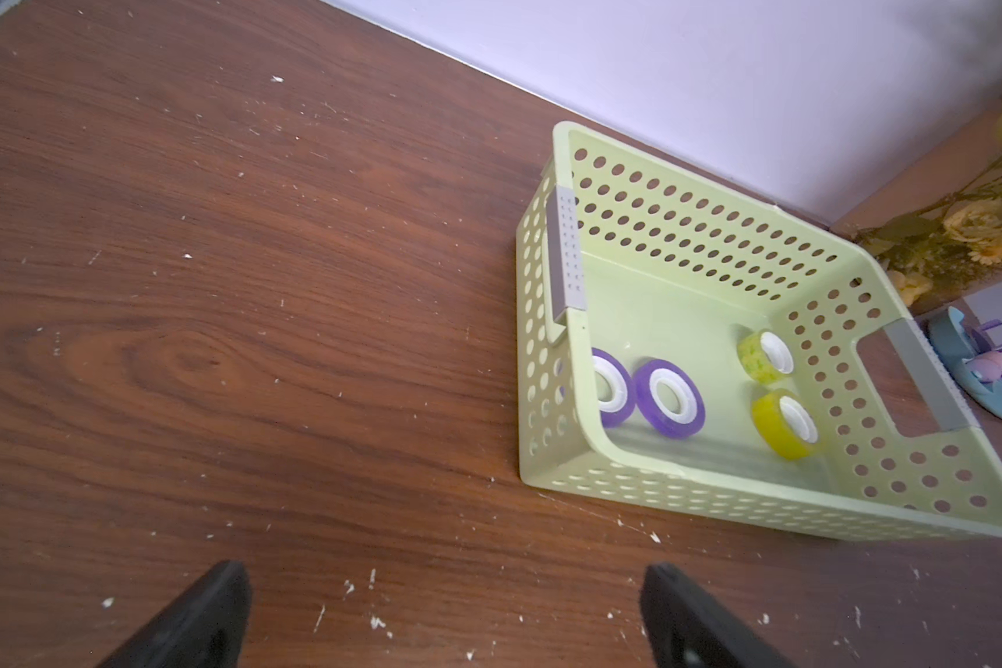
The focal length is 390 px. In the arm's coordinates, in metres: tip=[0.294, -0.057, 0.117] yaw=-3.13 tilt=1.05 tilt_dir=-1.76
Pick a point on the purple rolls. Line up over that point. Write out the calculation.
Purple rolls: pixel (669, 398)
Where the gripper would land: (371, 582)
Error right in the picture ≈ 0.207 m
Error up in the picture ≈ 0.113 m
Picture right, in the arm's axes = (cos(yaw), sin(yaw)) = (cos(-3.13), sin(-3.13)) = (-1.000, -0.012)
Picture up, in the arm's axes = (-sin(yaw), cos(yaw)) = (0.012, -1.000)
Move = error right · picture right + error up · picture up = 0.207 · (-1.000, -0.012) + 0.113 · (0.012, -1.000) = (-0.206, -0.115) m
New position = tip + move = (0.294, -0.057) + (-0.206, -0.115) = (0.088, -0.172) m
Distance to move = √((-0.206)² + (-0.115)²) = 0.236 m
Already lined up (within 0.02 m)? 0.236 ≥ 0.02, so no
